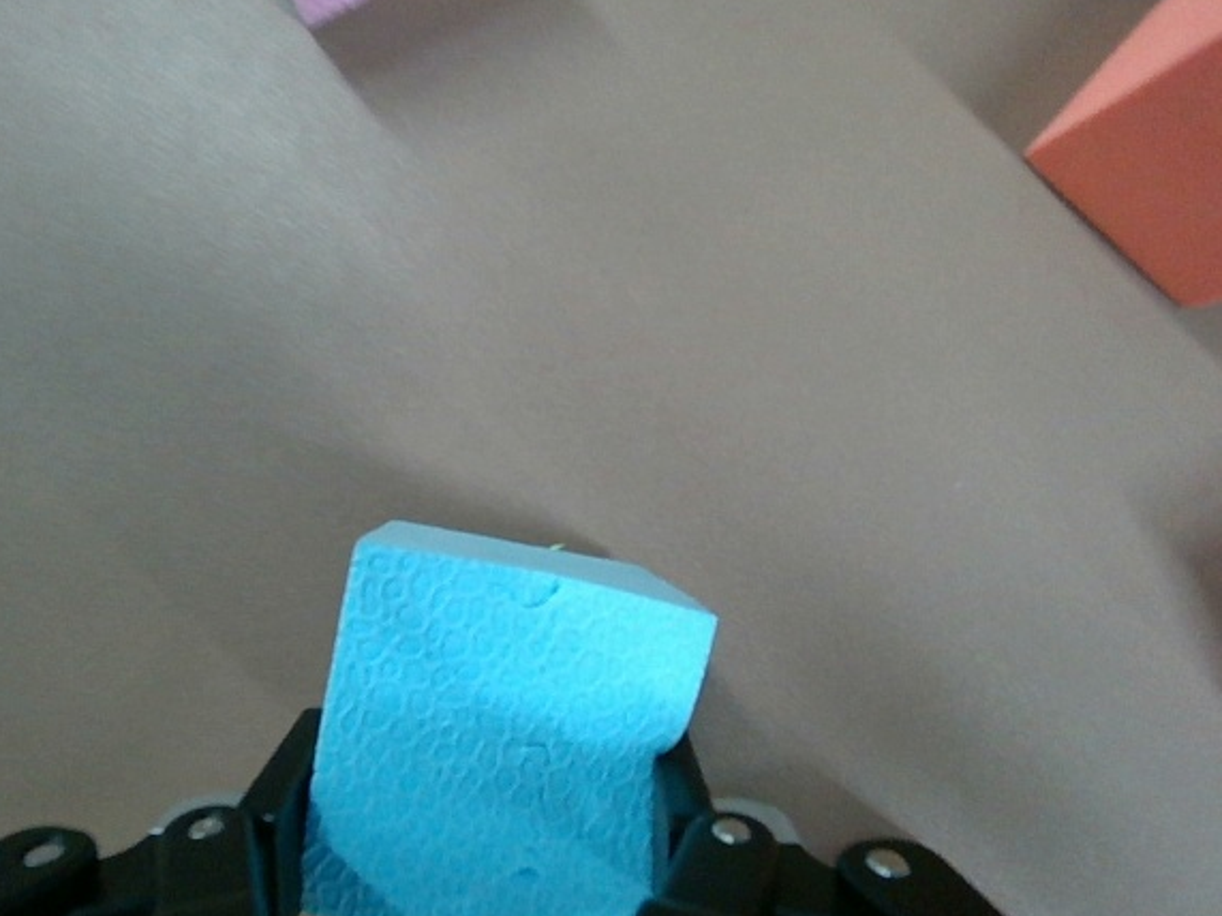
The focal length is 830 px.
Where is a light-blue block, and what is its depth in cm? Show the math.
Position in the image: (510, 681)
Edges: (323, 711), (651, 772)
Apparent span = sqrt((651 - 323)^2 + (772 - 711)^2) = 334 px
True span ≈ 5.3 cm
Distance = focal length * true span / apparent span = 830 * 5.3 / 334 = 13.2 cm
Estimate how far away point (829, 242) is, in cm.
21.3
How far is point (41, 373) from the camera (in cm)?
20.0
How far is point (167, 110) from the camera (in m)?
0.204
